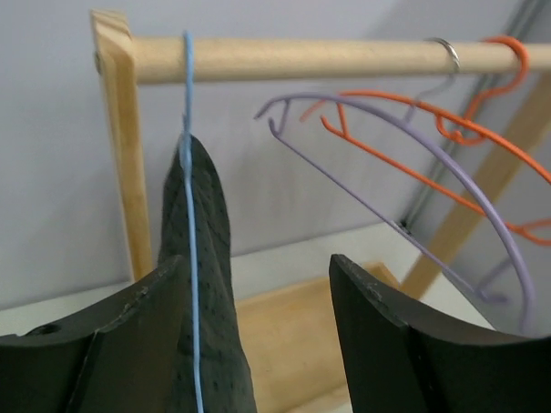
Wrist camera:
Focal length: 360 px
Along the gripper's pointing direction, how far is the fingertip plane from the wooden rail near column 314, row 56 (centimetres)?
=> 16.6 cm
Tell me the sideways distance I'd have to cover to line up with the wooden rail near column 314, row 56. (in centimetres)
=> right: 4.1 cm
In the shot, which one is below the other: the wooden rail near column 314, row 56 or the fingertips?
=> the fingertips
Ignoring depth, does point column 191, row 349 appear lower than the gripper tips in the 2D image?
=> yes
